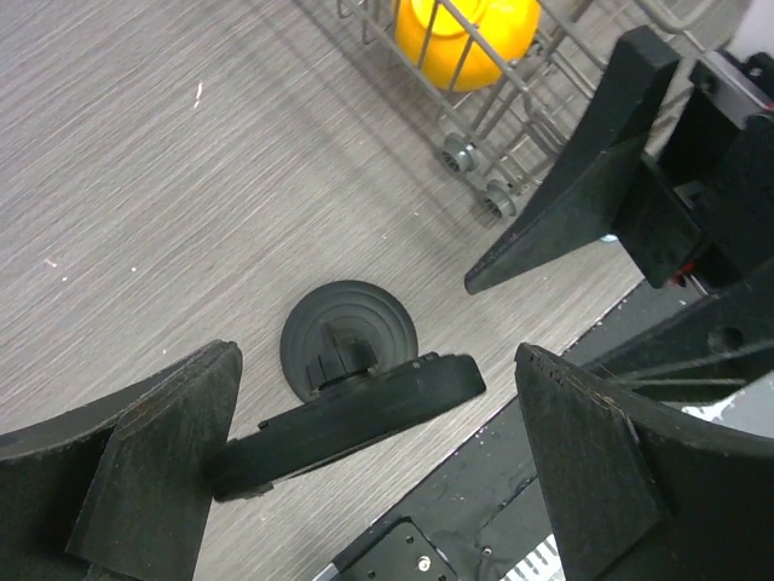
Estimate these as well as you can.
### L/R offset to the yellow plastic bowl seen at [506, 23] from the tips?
8.6 cm to the right

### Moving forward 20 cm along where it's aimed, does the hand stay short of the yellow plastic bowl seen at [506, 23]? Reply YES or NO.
YES

